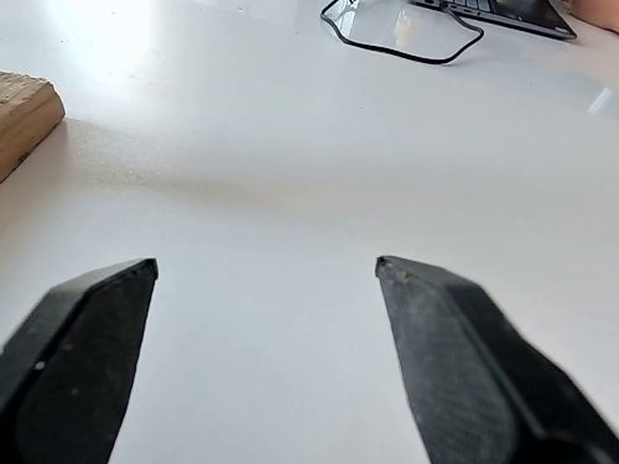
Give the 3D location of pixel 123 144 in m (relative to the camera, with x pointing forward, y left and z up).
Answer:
(0.217, 0.111, 0.052)

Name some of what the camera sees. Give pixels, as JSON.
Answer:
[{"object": "black cable", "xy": [393, 51]}]

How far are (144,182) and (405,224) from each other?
14.5cm

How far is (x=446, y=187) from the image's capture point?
247 mm

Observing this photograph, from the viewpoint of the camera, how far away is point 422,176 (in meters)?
0.251

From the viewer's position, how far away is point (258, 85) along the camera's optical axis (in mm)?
301

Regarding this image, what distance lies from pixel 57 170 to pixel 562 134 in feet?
1.215

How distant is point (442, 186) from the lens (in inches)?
9.71

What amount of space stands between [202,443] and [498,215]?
0.668 feet

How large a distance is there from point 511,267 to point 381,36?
0.329 m

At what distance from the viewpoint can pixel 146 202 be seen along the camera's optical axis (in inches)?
7.42

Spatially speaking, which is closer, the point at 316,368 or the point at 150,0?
the point at 316,368

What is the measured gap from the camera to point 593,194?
27.0cm

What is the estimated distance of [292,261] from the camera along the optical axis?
7.05 inches

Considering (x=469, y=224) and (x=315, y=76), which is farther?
(x=315, y=76)

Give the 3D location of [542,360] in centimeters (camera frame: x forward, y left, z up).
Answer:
(6.1, -3.6, -2.0)

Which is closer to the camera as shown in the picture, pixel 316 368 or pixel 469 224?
pixel 316 368

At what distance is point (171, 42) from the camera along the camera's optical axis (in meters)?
0.329
